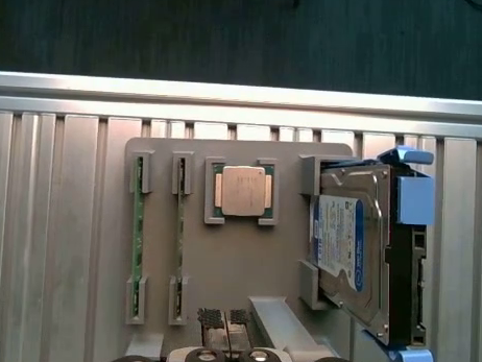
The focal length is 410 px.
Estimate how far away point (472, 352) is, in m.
0.38
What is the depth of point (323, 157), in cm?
33.8
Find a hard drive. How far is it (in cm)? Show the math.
Location: (368, 254)
Edge pixels: (366, 330), (373, 162)
Apparent size = sqrt((373 - 366)^2 + (330 - 162)^2) = 168 px
Actual size: about 10.2 cm
Depth = focal length * actual size / apparent size = 410 * 10.2 / 168 = 24.9 cm
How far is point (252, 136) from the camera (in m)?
0.38
